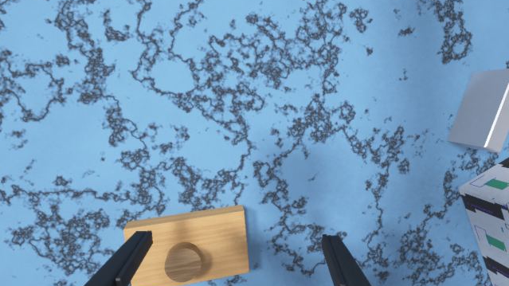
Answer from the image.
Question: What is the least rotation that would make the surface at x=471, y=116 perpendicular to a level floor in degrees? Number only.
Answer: 0

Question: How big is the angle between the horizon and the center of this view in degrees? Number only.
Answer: 76

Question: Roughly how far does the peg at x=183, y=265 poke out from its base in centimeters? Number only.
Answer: 0.8

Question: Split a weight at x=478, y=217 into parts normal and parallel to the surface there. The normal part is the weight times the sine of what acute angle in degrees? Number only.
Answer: 0

